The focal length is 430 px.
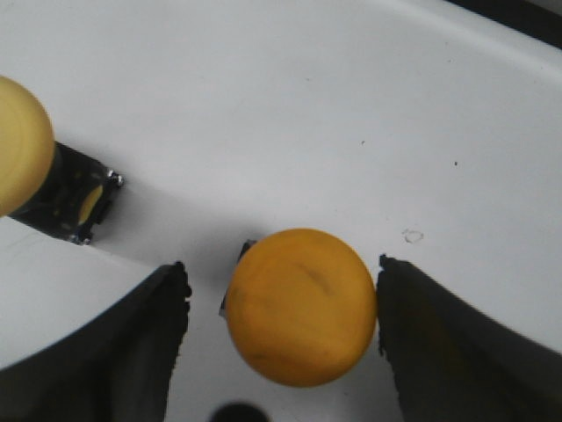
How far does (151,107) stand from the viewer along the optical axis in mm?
187

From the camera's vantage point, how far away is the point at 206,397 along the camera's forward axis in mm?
168

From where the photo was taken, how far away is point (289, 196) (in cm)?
18.7

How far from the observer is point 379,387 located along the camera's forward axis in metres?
0.177

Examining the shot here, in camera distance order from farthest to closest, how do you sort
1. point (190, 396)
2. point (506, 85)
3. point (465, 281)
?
1. point (506, 85)
2. point (465, 281)
3. point (190, 396)

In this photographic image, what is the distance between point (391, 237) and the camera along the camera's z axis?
0.621 feet

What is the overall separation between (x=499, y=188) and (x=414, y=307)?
0.416 feet

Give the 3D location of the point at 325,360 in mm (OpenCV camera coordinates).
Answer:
(11, 41, 105)

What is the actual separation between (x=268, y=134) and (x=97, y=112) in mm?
73

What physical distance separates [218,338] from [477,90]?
164 mm

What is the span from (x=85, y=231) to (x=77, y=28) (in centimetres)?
9.4

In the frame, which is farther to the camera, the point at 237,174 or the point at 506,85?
the point at 506,85

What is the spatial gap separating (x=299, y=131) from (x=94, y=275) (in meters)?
0.104

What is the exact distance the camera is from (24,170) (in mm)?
104

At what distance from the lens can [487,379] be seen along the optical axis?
0.227 ft

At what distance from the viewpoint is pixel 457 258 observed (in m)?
0.191

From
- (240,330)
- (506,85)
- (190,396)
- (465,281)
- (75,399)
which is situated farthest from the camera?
(506,85)

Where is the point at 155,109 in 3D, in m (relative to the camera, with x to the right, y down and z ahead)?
(-0.055, -0.036, 0.187)

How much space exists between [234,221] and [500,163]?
0.126 m

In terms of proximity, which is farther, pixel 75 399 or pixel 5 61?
pixel 5 61

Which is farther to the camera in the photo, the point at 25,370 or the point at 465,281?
the point at 465,281

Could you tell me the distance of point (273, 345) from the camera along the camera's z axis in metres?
0.103

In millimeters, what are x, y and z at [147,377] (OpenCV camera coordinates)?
(-29, 40, 93)
